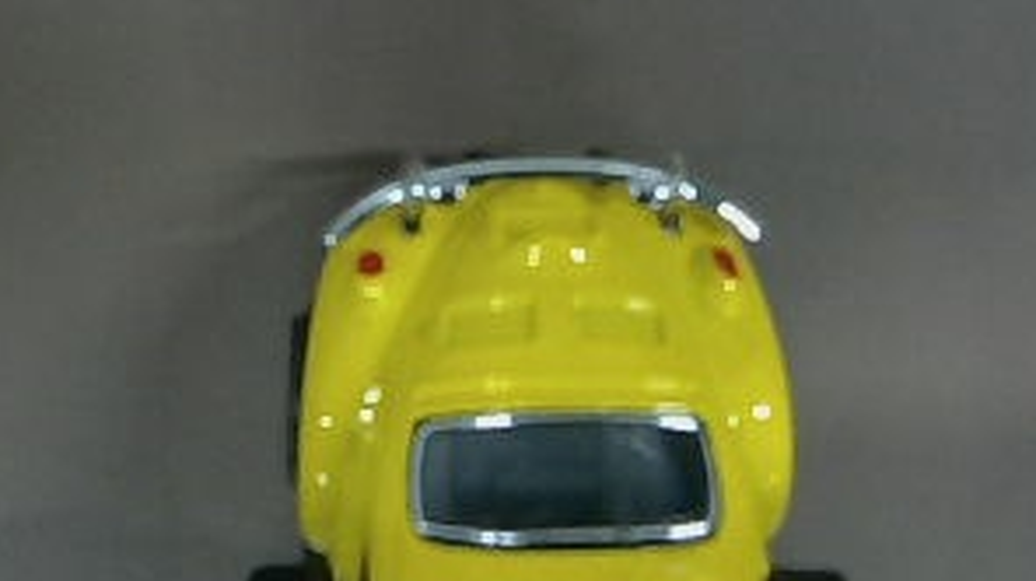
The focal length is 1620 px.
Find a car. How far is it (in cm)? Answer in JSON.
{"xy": [540, 411], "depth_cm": 13.8}
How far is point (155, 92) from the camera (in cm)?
16.8
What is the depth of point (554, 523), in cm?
13.6
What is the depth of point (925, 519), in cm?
18.7
